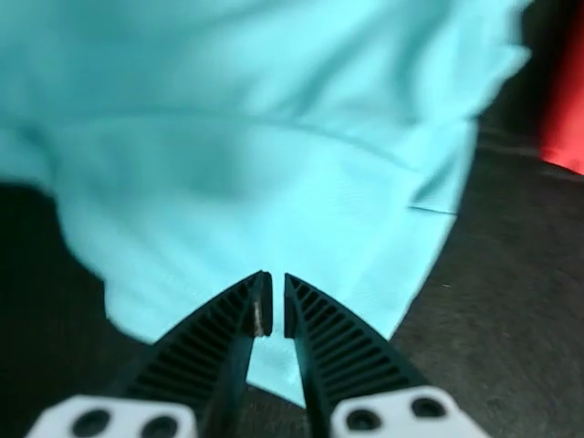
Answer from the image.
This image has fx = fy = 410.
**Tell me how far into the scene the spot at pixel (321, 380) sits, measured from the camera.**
84 mm

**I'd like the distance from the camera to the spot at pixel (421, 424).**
71 mm

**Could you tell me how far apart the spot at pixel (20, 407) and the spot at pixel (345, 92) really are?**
200 mm

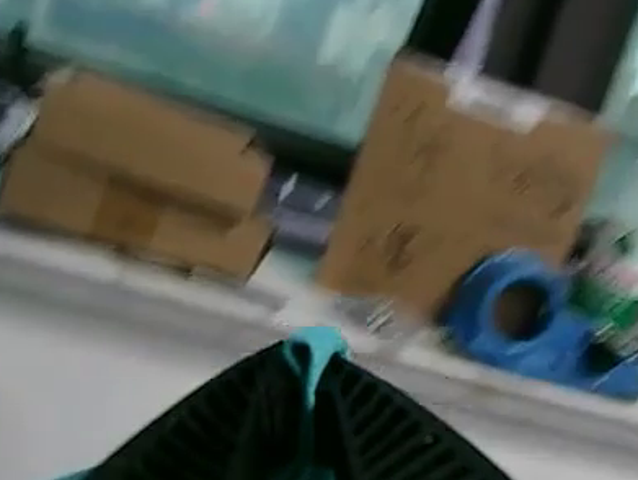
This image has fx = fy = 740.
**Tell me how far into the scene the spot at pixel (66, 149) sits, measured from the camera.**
470 mm

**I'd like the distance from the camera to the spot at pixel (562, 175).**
571 mm

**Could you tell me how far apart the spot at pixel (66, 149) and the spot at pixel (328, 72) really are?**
356 mm

